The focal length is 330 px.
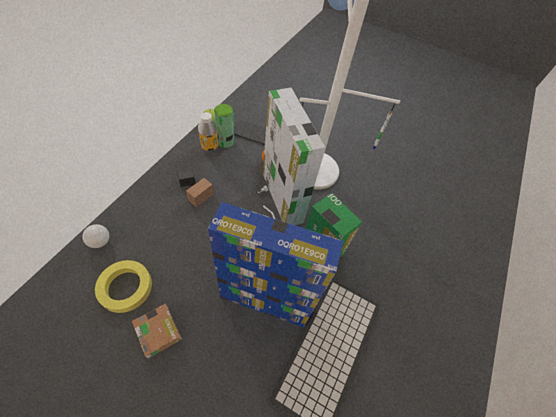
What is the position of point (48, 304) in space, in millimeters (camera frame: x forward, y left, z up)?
(725, 509, -212)

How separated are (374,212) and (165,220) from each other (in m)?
0.582

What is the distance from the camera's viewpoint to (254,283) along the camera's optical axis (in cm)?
62.1

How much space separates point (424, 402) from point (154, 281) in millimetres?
646

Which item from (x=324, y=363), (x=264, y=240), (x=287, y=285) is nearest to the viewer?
(x=264, y=240)

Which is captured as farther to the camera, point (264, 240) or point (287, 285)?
point (287, 285)

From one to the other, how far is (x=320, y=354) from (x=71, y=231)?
1.646 m

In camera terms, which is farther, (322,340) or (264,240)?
(322,340)

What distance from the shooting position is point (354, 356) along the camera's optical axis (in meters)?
0.703

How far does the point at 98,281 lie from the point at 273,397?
459 mm

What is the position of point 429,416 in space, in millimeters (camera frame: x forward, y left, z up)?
(667, -309, -425)

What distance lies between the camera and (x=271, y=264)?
529 mm

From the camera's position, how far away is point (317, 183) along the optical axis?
0.965 m

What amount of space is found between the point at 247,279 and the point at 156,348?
249 mm

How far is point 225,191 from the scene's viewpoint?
937 millimetres

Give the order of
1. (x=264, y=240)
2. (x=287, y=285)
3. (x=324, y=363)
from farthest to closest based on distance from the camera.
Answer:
(x=324, y=363)
(x=287, y=285)
(x=264, y=240)

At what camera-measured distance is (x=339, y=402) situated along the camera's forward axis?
656 millimetres

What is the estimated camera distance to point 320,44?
1.415 meters

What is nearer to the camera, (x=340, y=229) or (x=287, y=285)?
(x=287, y=285)

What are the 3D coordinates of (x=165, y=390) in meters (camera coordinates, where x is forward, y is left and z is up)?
(0.653, 0.224, -0.363)

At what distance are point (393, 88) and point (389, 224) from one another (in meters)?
0.643

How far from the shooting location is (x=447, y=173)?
1052 millimetres

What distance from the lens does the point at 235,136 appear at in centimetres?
106.2
